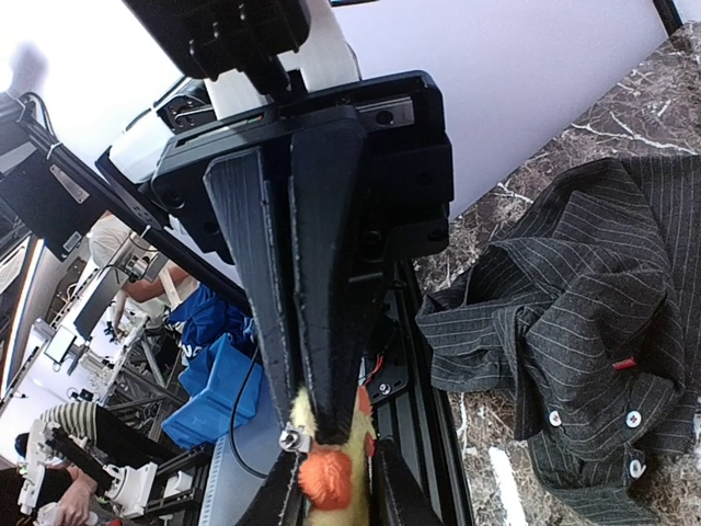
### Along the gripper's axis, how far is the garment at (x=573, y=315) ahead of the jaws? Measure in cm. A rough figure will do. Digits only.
10

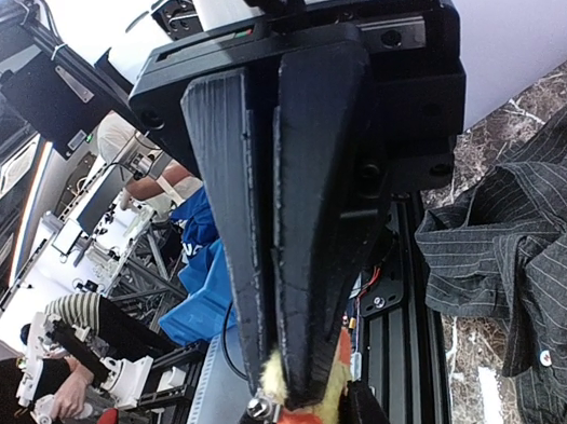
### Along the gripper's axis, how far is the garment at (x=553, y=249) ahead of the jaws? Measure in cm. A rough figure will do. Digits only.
11

